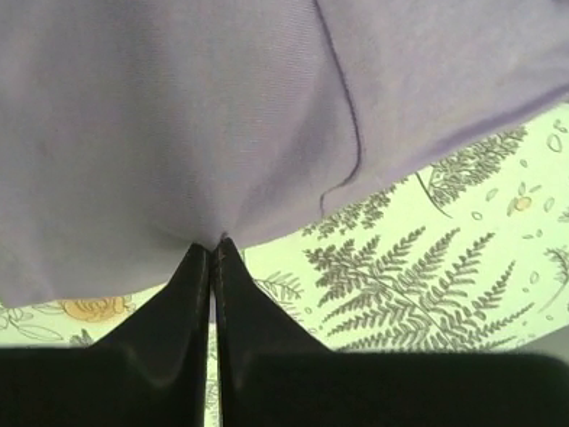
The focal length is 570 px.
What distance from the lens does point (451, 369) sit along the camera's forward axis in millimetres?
35

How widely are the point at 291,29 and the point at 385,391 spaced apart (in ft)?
0.524

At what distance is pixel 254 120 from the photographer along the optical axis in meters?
0.193

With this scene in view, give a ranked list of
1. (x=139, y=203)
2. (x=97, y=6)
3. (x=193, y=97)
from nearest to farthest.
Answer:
(x=97, y=6) < (x=193, y=97) < (x=139, y=203)

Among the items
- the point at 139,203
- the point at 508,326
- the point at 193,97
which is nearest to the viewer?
the point at 193,97

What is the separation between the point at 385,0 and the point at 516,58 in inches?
2.33

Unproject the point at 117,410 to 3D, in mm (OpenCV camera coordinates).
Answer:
(-10, 12, 35)

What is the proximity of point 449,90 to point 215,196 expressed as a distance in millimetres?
92

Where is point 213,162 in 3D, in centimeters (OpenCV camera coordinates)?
(-2.5, -1.8, 19.5)

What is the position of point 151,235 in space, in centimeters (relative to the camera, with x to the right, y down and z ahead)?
(-5.0, 0.8, 21.0)

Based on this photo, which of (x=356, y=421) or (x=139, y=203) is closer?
(x=356, y=421)

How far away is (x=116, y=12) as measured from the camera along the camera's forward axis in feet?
0.515

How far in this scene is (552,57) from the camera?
0.703ft

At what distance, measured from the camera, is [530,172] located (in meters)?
0.255

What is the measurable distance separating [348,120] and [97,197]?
3.69 inches

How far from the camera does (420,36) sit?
192mm

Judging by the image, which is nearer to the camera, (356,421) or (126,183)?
(356,421)

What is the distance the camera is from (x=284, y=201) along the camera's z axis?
21.7cm

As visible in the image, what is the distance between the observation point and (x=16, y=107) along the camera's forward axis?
0.170 m

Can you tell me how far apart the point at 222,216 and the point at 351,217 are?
0.064 m

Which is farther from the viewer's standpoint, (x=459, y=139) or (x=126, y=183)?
(x=459, y=139)

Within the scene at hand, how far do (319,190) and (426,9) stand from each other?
0.245ft

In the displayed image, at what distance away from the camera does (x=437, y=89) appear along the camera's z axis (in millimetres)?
207
